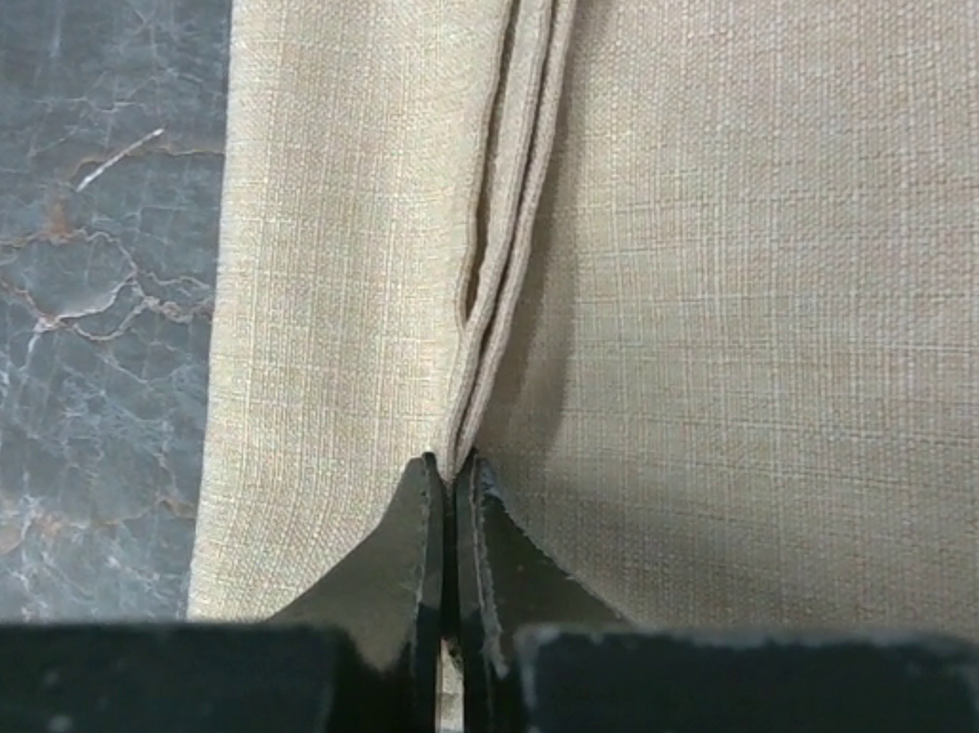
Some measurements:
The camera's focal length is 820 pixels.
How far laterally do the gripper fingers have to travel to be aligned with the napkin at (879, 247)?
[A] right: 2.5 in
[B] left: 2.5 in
[A]
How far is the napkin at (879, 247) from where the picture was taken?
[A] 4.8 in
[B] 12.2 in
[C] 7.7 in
[A]
